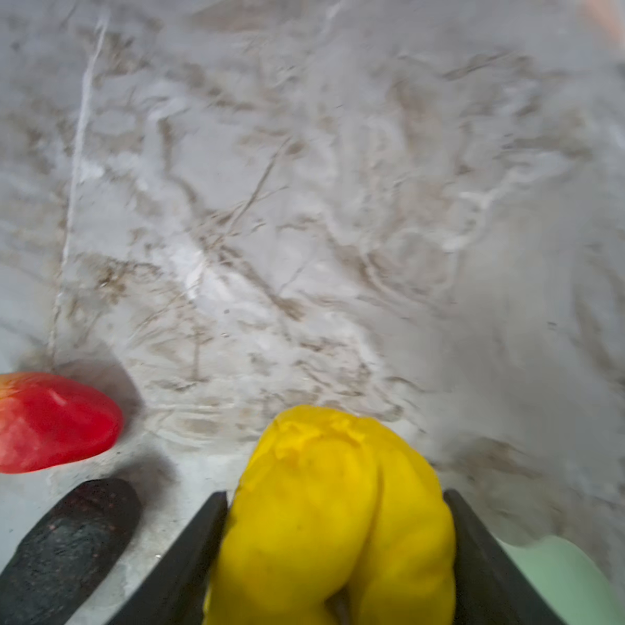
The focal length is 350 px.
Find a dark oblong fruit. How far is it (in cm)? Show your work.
Pixel: (66, 556)
Endpoints: (29, 531), (95, 587)
Span in the image = √((95 − 29)² + (587 − 531)²) = 87 px
Physical span ≈ 4.4 cm
Depth = focal length × physical span / span in the image = 350 × 4.4 / 87 = 17.7 cm
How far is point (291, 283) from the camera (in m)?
0.264
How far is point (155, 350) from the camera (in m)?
0.247
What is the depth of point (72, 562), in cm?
18.2
